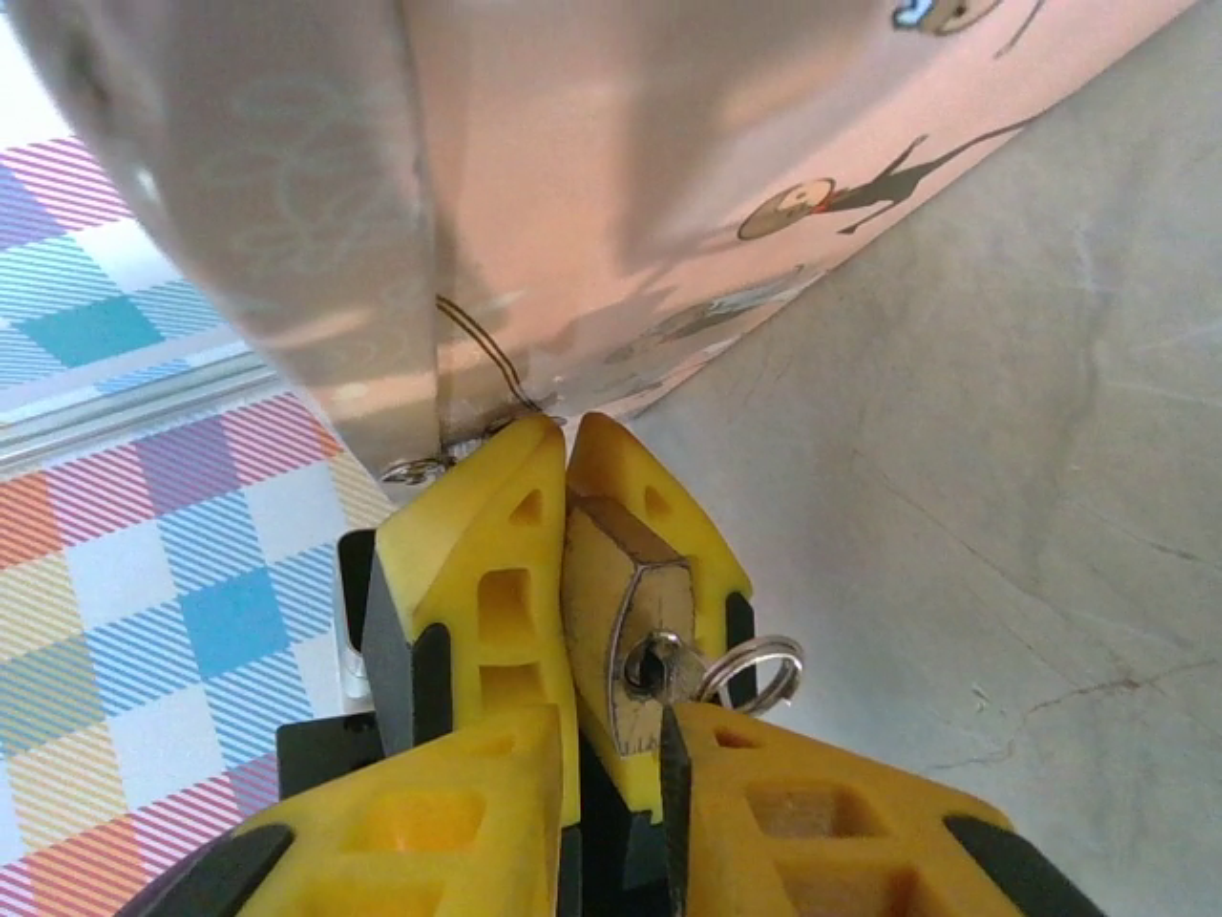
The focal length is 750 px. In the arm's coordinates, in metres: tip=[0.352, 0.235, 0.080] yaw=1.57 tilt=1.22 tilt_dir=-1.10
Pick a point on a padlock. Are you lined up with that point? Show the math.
Padlock: pixel (621, 595)
Spot straight below the gripper: (1040, 558)
Gap right in the image ≈ -0.017 m
Gap up in the image ≈ 0.005 m (measured parallel to the ground, though from here the point appears below the landing spot)
Image right, in the arm's axes = (cos(yaw), sin(yaw)) = (cos(1.57), sin(1.57)) = (0.001, 1.000)
Image up, in the arm's axes = (-sin(yaw), cos(yaw)) = (-1.000, 0.001)
Move = gap right · image right + gap up · image up = -0.017 · (0.001, 1.000) + 0.005 · (-1.000, 0.001) = (-0.005, -0.017) m
Target = tip + move = (0.352, 0.235) + (-0.005, -0.017) = (0.347, 0.218) m
Distance to move = √((-0.005)² + (-0.017)²) = 0.018 m
Lined up (within 0.02 m)? 0.018 < 0.02, so yes
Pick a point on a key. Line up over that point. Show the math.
Key: pixel (680, 675)
Spot straight below the gripper: (1040, 558)
Gap right in the image ≈ -0.007 m
Gap up in the image ≈ -0.005 m
Image right, in the arm's axes = (cos(yaw), sin(yaw)) = (cos(1.57), sin(1.57)) = (0.001, 1.000)
Image up, in the arm's axes = (-sin(yaw), cos(yaw)) = (-1.000, 0.001)
Move = gap right · image right + gap up · image up = -0.007 · (0.001, 1.000) + (-0.005) · (-1.000, 0.001) = (0.005, -0.007) m
Target = tip + move = (0.352, 0.235) + (0.005, -0.007) = (0.357, 0.228) m
Distance to move = √(0.005² + (-0.007)²) = 0.009 m
Lined up to begin with (within 0.02 m)? 0.009 < 0.02, so yes
